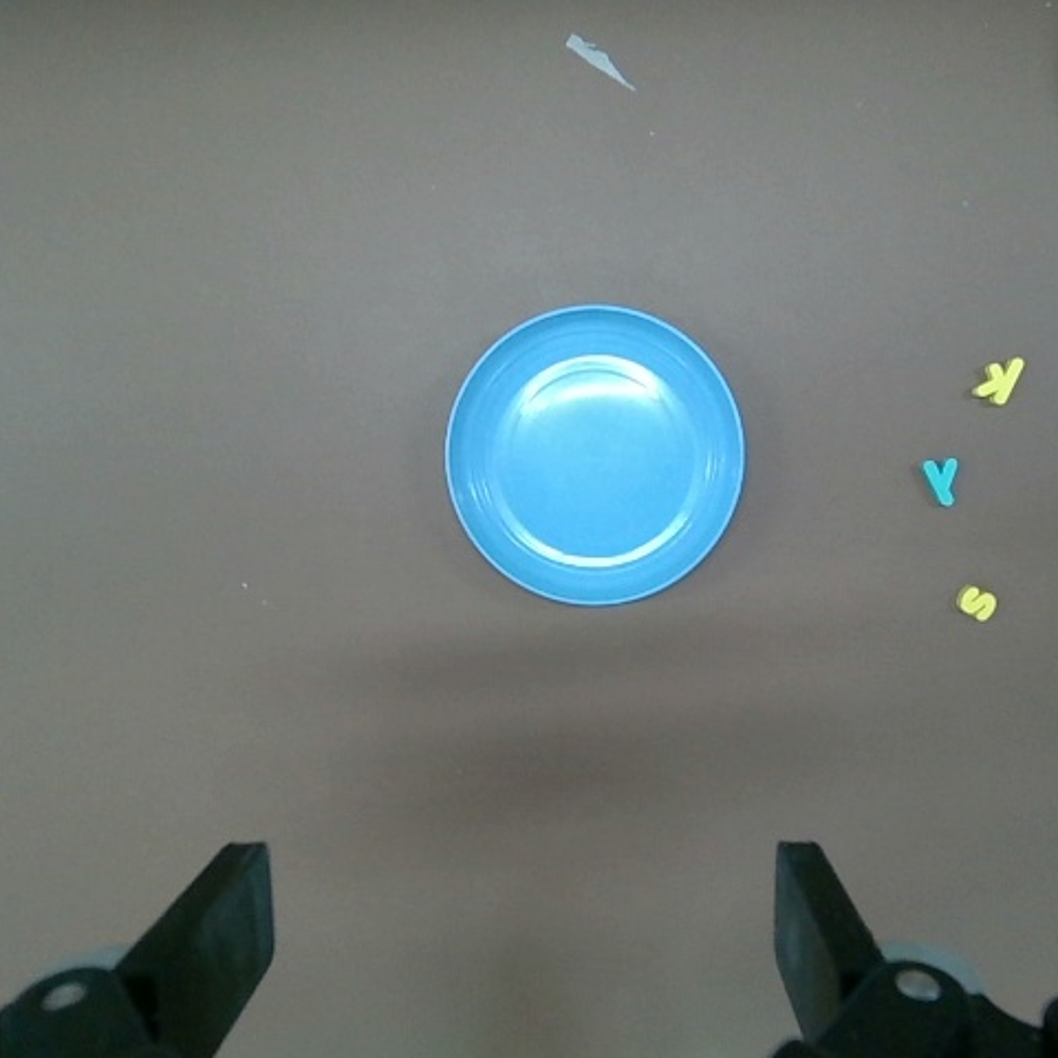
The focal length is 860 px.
the blue plate depth: 0.58 meters.
the blue plate measured width: 0.20 meters.
